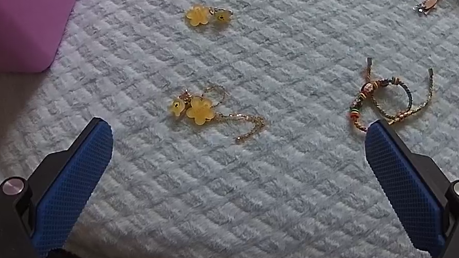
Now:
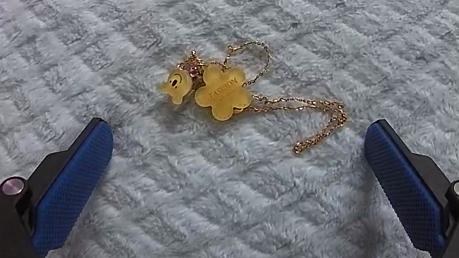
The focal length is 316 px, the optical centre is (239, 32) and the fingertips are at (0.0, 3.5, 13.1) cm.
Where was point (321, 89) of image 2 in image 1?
[252, 110]
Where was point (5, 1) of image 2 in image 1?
[70, 55]
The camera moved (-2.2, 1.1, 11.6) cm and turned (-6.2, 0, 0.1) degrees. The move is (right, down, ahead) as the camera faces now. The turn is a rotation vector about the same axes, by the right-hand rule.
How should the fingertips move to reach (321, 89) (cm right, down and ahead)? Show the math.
Same point in image 1: (252, 110)
Lens distortion: small
Corrected for the turn = (252, 110) rotated by (6.2, 0, -0.1) degrees = (252, 75)
Shift in x = 252 − 321 = -69 px
Pixels from centre = 252 − 239 = 13 px
Depth = (focal length × move right − pixels from centre × move ahead) ÷ shift = (316 × (-2.2) − 13 × 11.6) ÷ (-69) = (-695.2 − 150.8) ÷ (-69) = -846 ÷ (-69) = 12.3 cm
Right of the camera = (x − centre x) × depth ÷ focal length = (321 − 239) × 12.3 ÷ 316 = 3.2 cm
Down from the camera = (y − centre y) × depth ÷ focal length = (89 − 32) × 12.3 ÷ 316 = 2.2 cm
From the fingertips = (right, down, depth) − fingertips = (3.2, 2.2, 12.3) − (0.0, 3.5, 13.1) = (3.2, -1.3, -0.8) cm
Between the fingers? maybe
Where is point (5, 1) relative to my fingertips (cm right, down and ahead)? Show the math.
Same point in image 1: (70, 55)
Lens distortion: too large to triangulate
Estimated depth ≈ 14.0 cm
Right of the camera ≈ -13.0 cm
Down from the camera ≈ -1.8 cm
From the fingertips = (right, down, depth) − fingertips = (-13.0, -1.8, 14.0) − (0.0, 3.5, 13.1) = (-13.0, -5.3, 0.9) cm
Between the fingers? no
